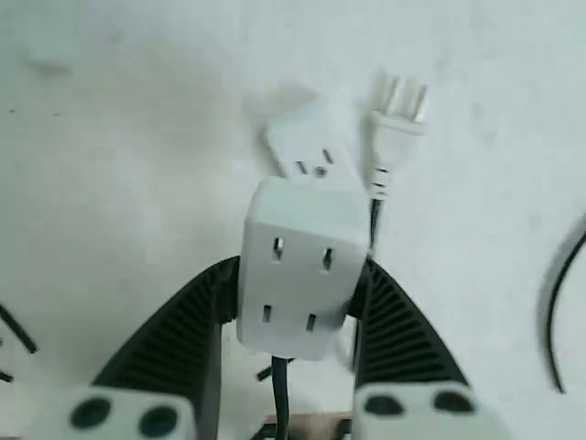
[INFO] the loose two-prong plug at <399, 101> depth from viewpoint: 182 mm.
[INFO] the white outlet block at <298, 247> distance from lens: 111 mm.
[INFO] estimated 3D distance, the surface at <102, 174> to the white outlet block at <298, 247>: 138 mm.
[INFO] the surface at <448, 144> range from camera: 190 mm.
[INFO] the surface at <509, 356> distance from the loose two-prong plug at <399, 101>: 167 mm.
[INFO] the surface at <464, 154> camera range: 192 mm.
[INFO] depth to the surface at <102, 174>: 207 mm.
[INFO] the surface at <439, 192> to the surface at <464, 154> dist: 21 mm.
